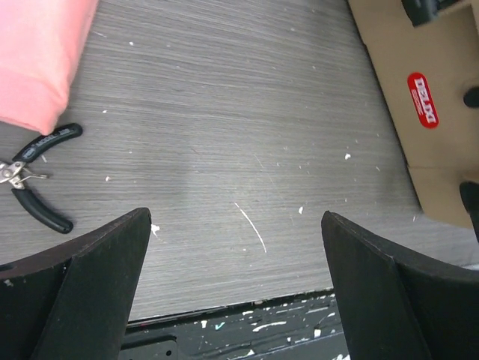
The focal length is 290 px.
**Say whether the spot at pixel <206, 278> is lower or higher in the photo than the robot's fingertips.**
lower

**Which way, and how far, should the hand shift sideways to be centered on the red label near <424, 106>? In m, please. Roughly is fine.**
right by 0.24 m

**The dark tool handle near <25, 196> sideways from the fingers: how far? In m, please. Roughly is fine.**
left by 0.19 m

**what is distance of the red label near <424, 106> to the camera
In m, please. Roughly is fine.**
0.38 m

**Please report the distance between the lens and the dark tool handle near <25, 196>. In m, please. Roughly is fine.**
0.25 m

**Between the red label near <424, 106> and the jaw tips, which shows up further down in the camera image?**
the jaw tips

